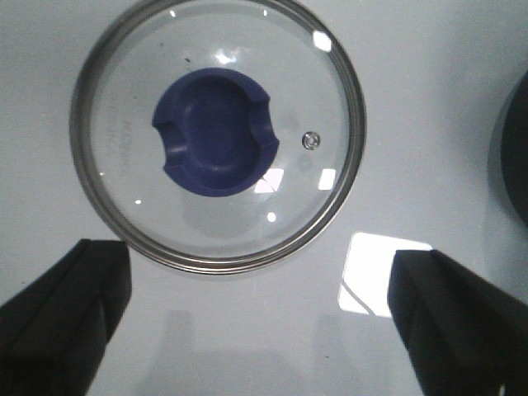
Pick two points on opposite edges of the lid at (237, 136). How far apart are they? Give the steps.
Physical span ≈ 17.9 cm
Endpoints: (71, 136), (364, 136)
Apparent span = 364 − 71 = 293 px
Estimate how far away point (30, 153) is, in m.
0.249
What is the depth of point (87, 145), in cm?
24.8
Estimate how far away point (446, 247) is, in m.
0.267
